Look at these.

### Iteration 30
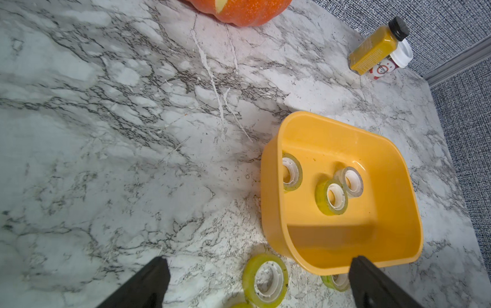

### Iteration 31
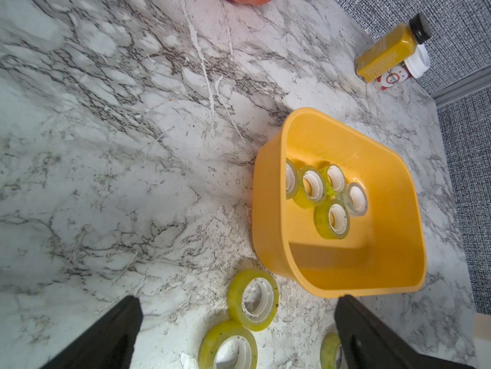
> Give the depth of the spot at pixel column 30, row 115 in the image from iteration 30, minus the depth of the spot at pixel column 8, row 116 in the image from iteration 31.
0.04 m
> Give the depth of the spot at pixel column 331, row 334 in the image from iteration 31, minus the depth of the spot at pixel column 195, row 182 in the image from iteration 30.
0.03 m
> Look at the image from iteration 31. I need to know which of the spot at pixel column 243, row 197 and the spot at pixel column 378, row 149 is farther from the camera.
The spot at pixel column 378, row 149
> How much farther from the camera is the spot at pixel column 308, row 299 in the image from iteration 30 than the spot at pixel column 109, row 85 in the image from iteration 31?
0.05 m
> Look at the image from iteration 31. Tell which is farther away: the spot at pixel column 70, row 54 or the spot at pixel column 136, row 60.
The spot at pixel column 136, row 60
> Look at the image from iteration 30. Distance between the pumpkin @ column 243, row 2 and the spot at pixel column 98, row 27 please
Approximately 0.16 m
